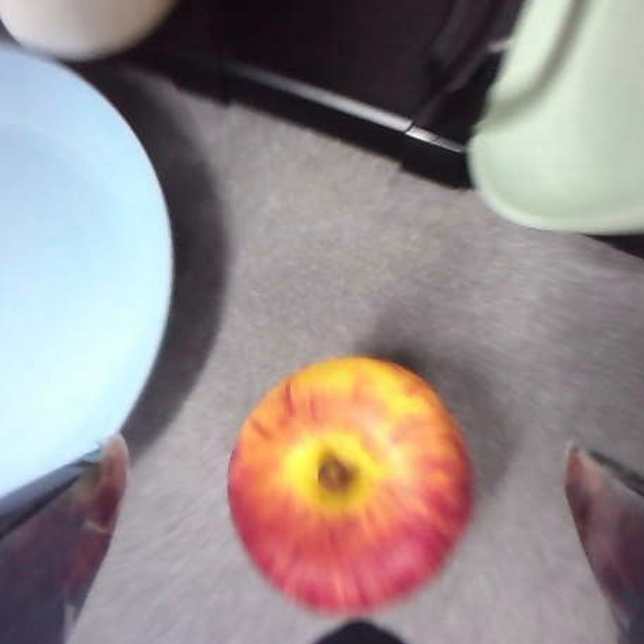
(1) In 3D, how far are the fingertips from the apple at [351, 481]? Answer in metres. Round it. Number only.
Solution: 0.03
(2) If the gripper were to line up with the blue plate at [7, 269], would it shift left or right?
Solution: left
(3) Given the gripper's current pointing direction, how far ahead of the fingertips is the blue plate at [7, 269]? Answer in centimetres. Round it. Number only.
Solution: 12
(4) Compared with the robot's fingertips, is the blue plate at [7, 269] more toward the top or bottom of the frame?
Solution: top
